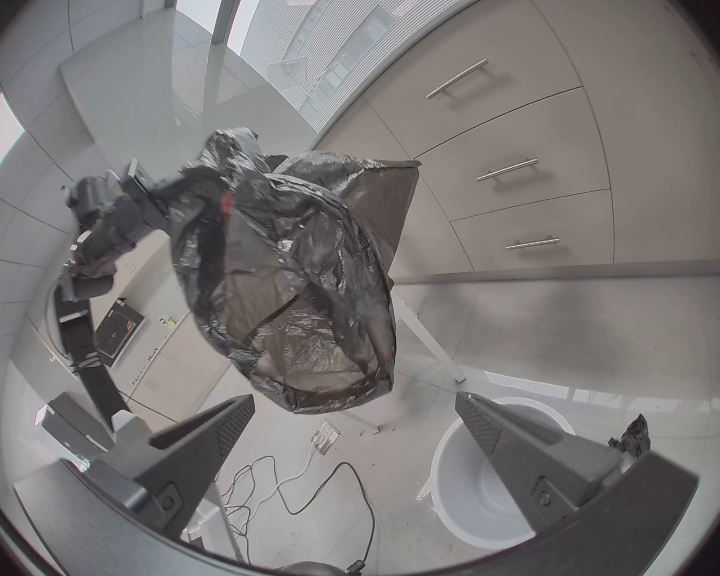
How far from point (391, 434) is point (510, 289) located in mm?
657

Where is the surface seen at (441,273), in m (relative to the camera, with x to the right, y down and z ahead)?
(0.333, -0.060, 0.846)

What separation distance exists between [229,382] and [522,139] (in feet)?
8.98

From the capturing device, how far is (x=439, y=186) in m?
0.55

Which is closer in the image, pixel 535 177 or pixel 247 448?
pixel 535 177

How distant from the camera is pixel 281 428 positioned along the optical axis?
0.95m

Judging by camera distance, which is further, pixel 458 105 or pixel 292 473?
pixel 292 473

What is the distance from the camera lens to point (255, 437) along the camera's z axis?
1.01 m

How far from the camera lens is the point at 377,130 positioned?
19.97 inches

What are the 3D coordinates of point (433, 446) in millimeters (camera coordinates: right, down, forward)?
(213, 445, 499)

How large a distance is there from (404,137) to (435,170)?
0.12 m

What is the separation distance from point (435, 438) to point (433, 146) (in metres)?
0.79

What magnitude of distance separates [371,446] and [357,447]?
62mm

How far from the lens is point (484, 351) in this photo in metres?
0.62

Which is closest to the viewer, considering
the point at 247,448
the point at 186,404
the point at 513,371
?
the point at 513,371

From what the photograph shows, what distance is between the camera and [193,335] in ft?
6.74

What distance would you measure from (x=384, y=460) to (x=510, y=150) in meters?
0.89

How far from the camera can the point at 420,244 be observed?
30.92 inches

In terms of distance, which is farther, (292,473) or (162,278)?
(162,278)

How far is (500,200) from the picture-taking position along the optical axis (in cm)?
47.8

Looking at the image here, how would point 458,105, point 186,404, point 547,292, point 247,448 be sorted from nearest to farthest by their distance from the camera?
point 458,105 → point 547,292 → point 247,448 → point 186,404

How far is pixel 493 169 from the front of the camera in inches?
16.73

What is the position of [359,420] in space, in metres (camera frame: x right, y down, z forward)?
(0.002, 0.415, 0.603)
